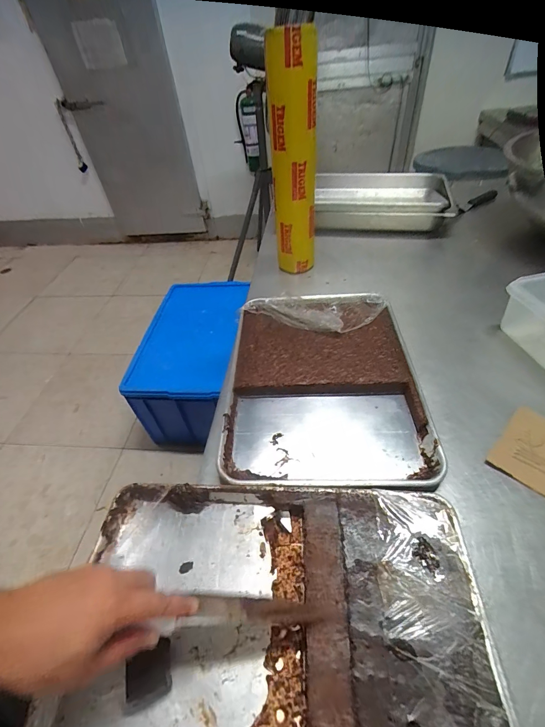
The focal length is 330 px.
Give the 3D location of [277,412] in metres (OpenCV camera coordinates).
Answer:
(0.008, 0.085, 0.579)

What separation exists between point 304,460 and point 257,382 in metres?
0.160

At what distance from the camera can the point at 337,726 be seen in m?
0.296

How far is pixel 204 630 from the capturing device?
0.374 metres

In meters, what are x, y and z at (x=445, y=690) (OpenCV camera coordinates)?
(0.158, 0.300, 0.305)

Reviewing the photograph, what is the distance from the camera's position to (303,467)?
502 millimetres

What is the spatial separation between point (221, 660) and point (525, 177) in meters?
1.127

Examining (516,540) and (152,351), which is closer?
(516,540)

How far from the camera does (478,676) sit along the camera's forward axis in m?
0.310

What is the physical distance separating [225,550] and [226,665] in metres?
0.111

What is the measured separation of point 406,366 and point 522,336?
0.774ft

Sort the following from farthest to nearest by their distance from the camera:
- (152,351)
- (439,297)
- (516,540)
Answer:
(152,351) → (439,297) → (516,540)

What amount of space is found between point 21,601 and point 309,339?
53.8cm

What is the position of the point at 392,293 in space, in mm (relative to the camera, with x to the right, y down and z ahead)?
(285, -166, 787)

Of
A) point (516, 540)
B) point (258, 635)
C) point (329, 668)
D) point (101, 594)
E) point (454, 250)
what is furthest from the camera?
point (454, 250)

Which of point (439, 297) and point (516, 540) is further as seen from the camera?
point (439, 297)

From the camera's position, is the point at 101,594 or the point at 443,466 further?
the point at 443,466

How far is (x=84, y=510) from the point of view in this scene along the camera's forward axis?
1287 millimetres

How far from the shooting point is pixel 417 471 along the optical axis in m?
0.482

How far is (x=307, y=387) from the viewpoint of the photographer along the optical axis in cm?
59.0

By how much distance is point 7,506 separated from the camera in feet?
4.431

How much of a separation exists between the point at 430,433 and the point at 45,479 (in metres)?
1.513

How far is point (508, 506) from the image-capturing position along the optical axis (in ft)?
1.454
